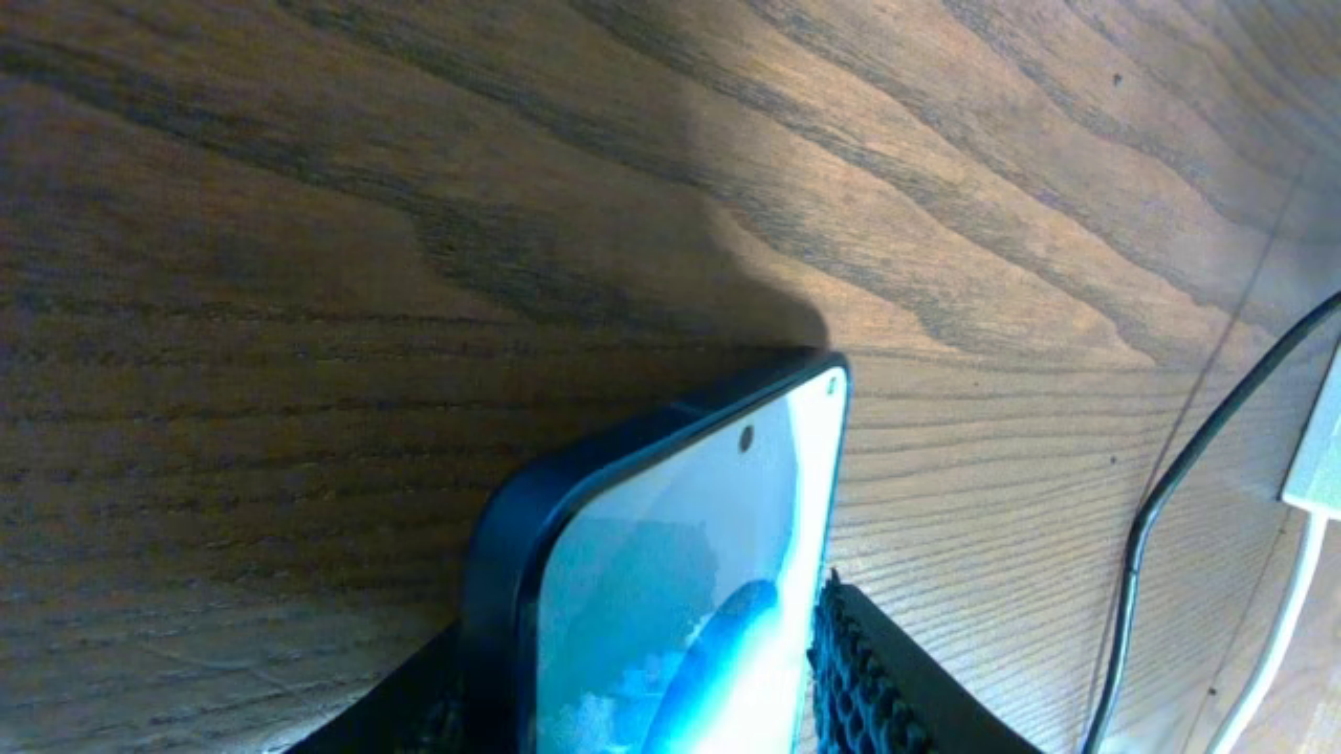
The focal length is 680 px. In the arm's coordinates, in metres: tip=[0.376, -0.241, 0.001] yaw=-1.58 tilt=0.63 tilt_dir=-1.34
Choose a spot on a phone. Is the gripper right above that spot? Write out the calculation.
Phone: at (644, 564)
Spot straight below the gripper: (669, 618)
Gap right in the image: about -0.010 m
Gap up in the image: about 0.018 m
Image right, in the arm's axes = (cos(yaw), sin(yaw)) = (cos(-1.58), sin(-1.58)) = (-0.009, -1.000)
Image up, in the arm's axes = (-sin(yaw), cos(yaw)) = (1.000, -0.009)
Move = gap right * image right + gap up * image up = -0.010 * (-0.009, -1.000) + 0.018 * (1.000, -0.009) = (0.018, 0.010) m
Target = tip + move = (0.376, -0.241) + (0.018, 0.010) = (0.394, -0.231) m
Distance to move = sqrt(0.018^2 + 0.010^2) = 0.021 m
Lined up (within 0.02 m)? 0.021 >= 0.02, so no
